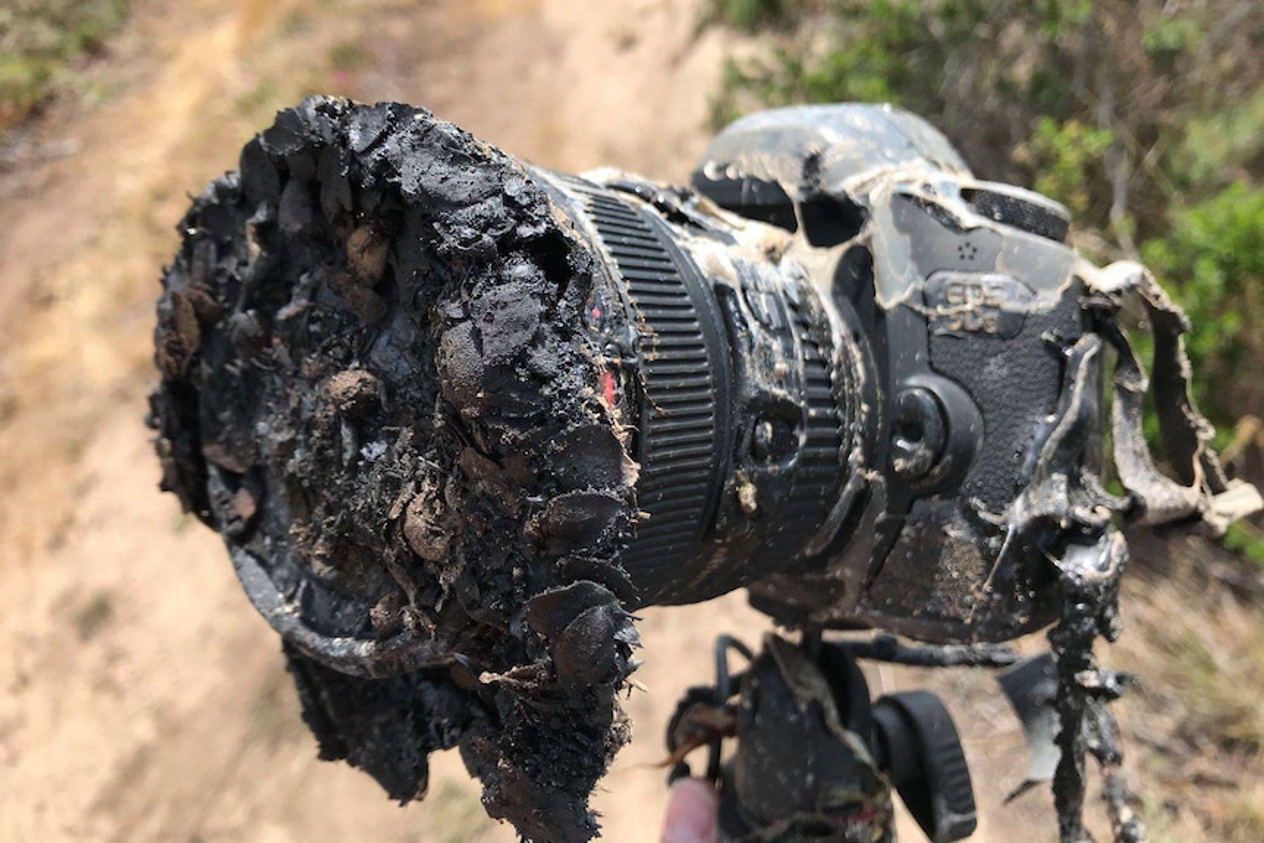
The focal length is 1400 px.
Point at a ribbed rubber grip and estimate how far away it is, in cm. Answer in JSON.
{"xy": [670, 390], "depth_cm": 27.4}
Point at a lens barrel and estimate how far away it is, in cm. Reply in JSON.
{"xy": [714, 389], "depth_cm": 28.4}
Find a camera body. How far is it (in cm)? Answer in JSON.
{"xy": [840, 374], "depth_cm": 32.5}
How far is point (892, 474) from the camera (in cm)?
33.6
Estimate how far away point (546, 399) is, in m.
0.242
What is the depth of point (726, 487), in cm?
29.1
